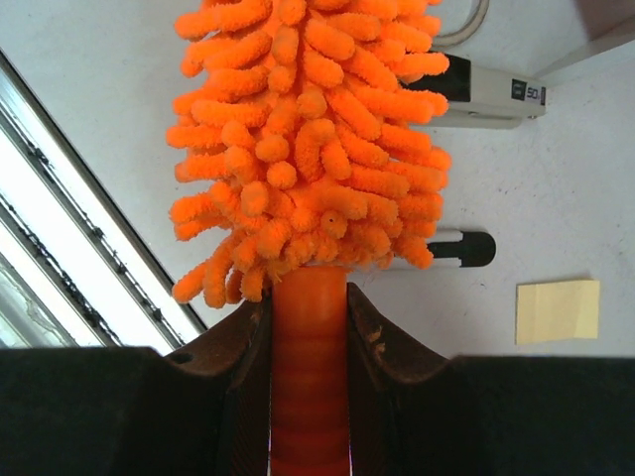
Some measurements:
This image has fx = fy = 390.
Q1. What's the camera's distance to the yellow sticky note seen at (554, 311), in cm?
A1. 32.8 centimetres

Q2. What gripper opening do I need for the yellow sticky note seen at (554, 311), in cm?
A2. 5.0 centimetres

